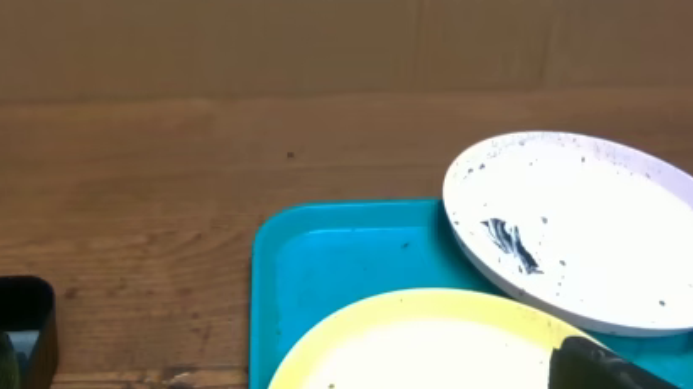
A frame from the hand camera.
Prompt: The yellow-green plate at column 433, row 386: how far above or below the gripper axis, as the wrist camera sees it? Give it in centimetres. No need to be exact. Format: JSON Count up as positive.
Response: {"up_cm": -15}

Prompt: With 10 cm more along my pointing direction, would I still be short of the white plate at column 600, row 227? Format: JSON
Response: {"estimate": true}

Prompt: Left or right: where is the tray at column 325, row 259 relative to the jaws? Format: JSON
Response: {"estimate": "right"}

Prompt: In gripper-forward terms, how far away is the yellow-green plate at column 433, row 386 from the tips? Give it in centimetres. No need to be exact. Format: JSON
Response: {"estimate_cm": 13}

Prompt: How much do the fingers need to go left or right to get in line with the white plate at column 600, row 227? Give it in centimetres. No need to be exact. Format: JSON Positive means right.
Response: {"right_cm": 22}

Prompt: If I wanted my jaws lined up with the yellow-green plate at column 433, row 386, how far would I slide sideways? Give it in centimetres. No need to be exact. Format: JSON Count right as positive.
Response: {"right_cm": 8}

